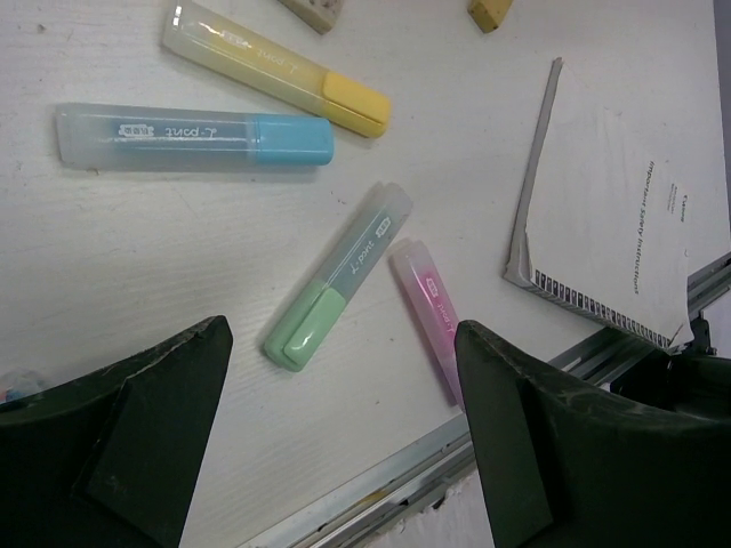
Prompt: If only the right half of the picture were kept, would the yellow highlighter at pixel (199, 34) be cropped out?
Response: yes

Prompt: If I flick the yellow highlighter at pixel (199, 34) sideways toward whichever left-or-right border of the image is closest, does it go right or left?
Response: left

